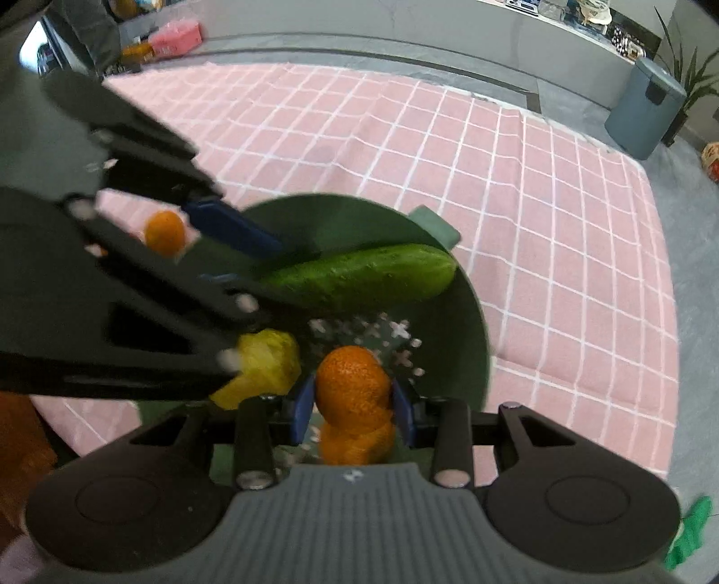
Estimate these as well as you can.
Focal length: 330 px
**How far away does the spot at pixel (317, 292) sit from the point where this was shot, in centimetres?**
19.6 centimetres

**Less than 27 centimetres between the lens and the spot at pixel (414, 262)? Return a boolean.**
True

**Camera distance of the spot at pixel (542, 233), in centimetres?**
28.1 centimetres

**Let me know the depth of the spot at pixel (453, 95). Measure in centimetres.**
37.2 centimetres

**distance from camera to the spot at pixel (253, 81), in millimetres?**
412 millimetres

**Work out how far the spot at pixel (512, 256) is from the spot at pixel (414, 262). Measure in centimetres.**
14.5 centimetres

